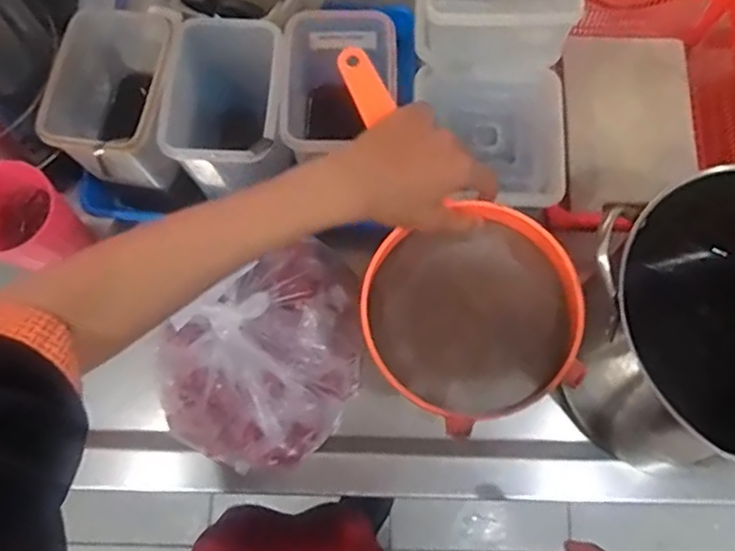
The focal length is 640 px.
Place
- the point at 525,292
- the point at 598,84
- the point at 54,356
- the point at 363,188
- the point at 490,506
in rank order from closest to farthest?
the point at 54,356 < the point at 363,188 < the point at 525,292 < the point at 598,84 < the point at 490,506

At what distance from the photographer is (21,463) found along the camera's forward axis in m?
0.31

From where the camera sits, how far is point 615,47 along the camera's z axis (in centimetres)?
80.2

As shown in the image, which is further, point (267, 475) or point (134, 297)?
point (267, 475)

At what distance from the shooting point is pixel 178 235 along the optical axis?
41.8 centimetres

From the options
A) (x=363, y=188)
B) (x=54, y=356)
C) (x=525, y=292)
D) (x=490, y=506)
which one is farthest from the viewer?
(x=490, y=506)

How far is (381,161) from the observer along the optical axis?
0.48 m

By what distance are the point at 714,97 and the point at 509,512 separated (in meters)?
1.05

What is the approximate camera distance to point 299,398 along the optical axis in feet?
2.05

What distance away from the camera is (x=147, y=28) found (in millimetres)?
714

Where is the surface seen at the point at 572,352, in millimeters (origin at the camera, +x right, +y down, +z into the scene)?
(162, 61, 507)

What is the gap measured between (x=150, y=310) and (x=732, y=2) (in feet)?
2.40

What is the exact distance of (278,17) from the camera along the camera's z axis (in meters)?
0.64

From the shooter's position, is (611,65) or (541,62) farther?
(611,65)

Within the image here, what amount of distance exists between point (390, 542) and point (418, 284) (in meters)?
1.15

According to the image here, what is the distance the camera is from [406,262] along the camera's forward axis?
1.826 feet

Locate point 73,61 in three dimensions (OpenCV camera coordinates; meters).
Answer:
(-0.287, -0.210, 0.633)

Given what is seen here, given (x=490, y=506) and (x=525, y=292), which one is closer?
(x=525, y=292)

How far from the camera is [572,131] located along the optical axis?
778 millimetres

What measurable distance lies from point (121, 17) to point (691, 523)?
146.3 cm

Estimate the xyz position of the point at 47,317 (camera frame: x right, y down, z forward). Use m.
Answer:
(-0.185, 0.024, 0.375)

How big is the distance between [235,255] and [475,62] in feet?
1.09

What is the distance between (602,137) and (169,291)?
1.864ft
